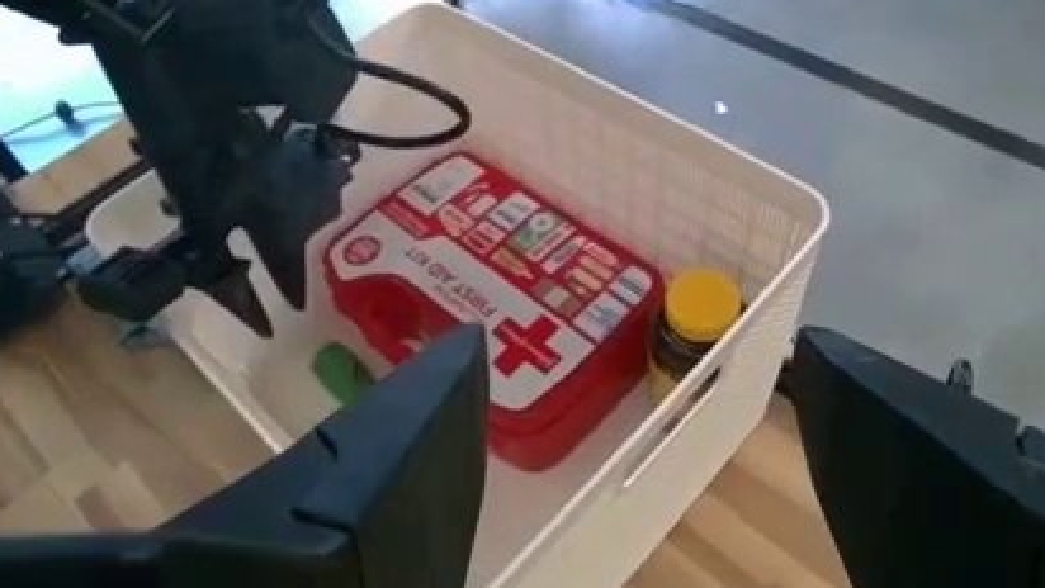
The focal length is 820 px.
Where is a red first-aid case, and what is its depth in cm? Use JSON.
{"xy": [467, 252], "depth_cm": 61.6}
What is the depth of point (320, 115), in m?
0.41
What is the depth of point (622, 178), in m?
0.57
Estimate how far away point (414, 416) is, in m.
0.08
